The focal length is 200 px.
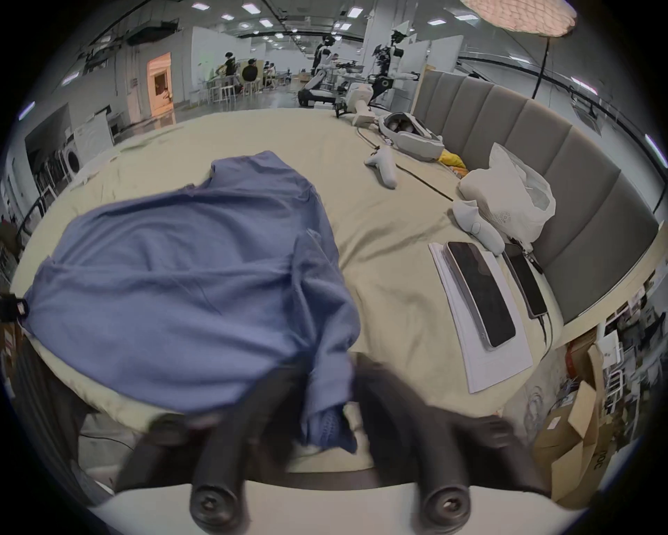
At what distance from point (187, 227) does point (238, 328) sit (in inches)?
5.87

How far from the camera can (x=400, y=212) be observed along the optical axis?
0.303 meters

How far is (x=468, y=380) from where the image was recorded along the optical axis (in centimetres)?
15.6

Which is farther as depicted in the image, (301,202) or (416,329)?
(301,202)

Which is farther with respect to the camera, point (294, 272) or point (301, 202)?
point (301, 202)

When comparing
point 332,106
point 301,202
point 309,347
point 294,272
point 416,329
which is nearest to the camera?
point 309,347

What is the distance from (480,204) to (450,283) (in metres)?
0.275

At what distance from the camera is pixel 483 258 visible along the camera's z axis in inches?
10.08

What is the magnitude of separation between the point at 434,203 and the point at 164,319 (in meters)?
0.440

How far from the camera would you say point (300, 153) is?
0.385 metres

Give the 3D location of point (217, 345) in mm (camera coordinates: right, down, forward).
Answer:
(-88, 58, 124)

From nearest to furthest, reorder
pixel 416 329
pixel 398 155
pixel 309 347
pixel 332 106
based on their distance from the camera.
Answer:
pixel 309 347, pixel 416 329, pixel 398 155, pixel 332 106

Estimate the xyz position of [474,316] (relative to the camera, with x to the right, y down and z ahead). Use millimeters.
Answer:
(175, 60, 202)

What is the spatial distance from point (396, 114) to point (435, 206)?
47.8cm

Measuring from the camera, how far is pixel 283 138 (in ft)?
1.434

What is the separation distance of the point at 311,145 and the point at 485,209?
0.436 meters

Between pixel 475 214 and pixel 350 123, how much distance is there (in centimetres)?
59.9

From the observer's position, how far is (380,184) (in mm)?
349

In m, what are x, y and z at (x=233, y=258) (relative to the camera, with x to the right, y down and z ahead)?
(-0.098, -0.009, 0.176)

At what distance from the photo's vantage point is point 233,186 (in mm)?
263

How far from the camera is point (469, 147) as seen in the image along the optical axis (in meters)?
0.492

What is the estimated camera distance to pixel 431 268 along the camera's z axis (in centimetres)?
23.9

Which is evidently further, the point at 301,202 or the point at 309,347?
the point at 301,202
